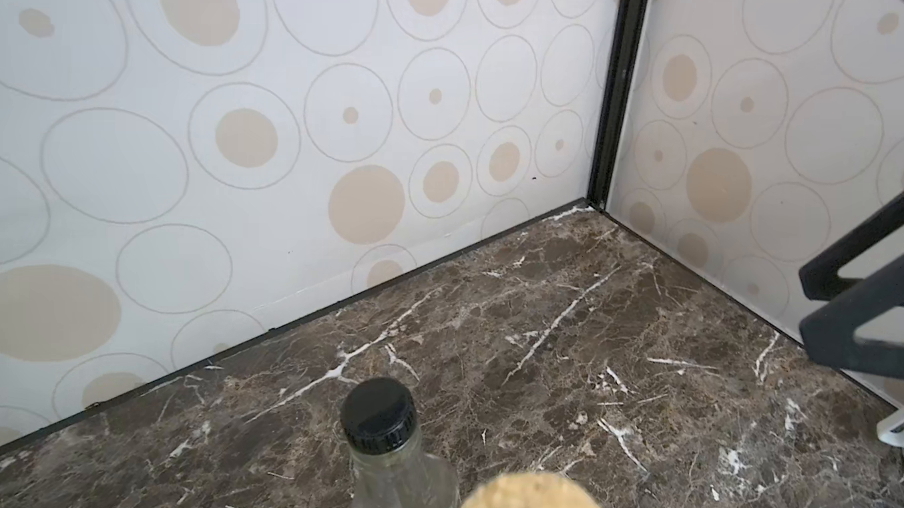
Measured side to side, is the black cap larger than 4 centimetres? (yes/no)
No.
